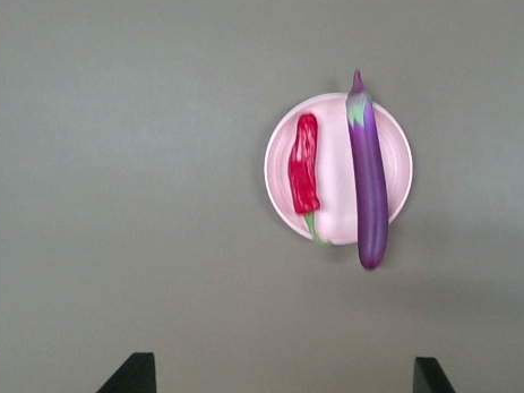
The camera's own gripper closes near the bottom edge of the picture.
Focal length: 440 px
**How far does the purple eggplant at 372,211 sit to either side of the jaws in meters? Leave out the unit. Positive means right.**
+0.085

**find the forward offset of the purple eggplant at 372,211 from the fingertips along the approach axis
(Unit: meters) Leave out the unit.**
0.388

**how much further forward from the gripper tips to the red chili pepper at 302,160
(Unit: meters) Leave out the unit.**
0.425

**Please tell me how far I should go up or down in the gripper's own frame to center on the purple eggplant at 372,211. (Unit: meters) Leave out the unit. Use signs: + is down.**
-0.035

